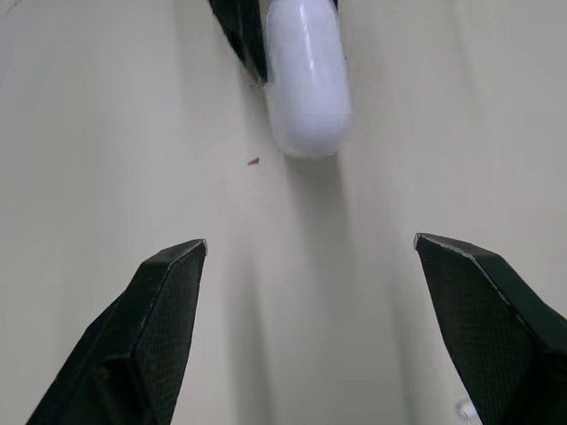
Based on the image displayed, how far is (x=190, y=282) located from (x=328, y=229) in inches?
3.85

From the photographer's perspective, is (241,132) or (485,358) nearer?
(485,358)

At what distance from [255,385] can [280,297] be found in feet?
0.135

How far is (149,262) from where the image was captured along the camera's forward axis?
0.077 meters

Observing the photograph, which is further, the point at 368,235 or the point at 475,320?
the point at 368,235

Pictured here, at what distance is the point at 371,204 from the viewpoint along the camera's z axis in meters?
0.179

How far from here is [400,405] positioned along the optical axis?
0.540ft

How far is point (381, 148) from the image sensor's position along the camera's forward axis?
183 millimetres

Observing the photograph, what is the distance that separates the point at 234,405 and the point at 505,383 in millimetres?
127

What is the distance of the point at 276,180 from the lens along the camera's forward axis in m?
0.174

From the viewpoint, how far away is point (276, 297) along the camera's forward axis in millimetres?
167

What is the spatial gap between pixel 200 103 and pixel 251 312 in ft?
0.351

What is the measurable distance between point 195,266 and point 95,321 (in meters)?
0.031

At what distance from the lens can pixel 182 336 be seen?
79mm

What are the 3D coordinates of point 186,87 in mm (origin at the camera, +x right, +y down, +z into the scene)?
(-48, -64, 180)

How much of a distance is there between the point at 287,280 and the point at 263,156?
6.2 cm

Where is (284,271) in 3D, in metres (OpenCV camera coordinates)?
(0.002, 0.029, 0.170)

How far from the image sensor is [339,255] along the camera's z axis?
6.83 inches

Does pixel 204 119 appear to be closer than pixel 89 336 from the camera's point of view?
No

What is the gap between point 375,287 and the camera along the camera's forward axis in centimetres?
17.3

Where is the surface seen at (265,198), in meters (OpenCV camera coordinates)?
(-0.008, -0.007, 0.173)
